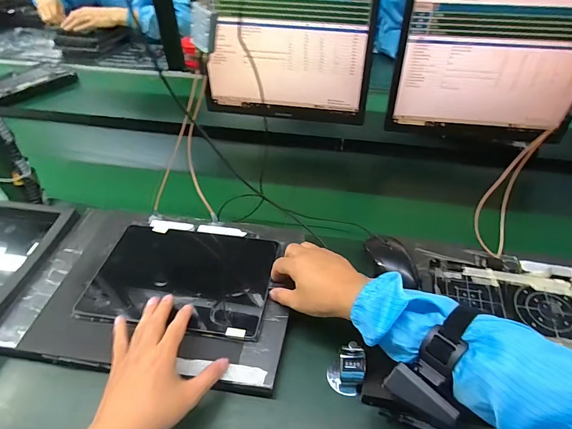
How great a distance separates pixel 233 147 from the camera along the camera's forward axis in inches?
36.86

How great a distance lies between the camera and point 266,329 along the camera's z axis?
47.5 cm

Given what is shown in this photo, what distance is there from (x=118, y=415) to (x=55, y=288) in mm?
272

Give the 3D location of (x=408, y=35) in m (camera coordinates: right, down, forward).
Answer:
(0.222, -0.321, 0.668)

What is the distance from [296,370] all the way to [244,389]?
7.2cm

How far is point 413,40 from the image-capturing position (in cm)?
67.0

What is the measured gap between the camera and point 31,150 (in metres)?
0.937

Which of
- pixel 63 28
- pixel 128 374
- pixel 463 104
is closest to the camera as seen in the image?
pixel 128 374

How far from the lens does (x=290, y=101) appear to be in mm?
807

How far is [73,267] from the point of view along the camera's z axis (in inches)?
22.25

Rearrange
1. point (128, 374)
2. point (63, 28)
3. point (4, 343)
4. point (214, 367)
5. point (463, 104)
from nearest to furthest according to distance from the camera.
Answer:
1. point (128, 374)
2. point (214, 367)
3. point (4, 343)
4. point (463, 104)
5. point (63, 28)

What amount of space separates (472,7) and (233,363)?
669mm

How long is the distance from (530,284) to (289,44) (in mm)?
598

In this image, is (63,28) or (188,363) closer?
(188,363)

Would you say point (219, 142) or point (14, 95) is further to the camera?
point (14, 95)

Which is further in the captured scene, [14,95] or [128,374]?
[14,95]

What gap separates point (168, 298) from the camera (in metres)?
0.479

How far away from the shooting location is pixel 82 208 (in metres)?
0.645

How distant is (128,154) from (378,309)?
3.133 feet

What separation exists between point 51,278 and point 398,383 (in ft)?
1.653

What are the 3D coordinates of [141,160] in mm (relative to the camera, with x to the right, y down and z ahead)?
(-425, -157, 1112)

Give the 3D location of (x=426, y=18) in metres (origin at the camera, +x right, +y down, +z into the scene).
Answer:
(0.245, -0.338, 0.641)

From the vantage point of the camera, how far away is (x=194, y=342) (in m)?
0.449
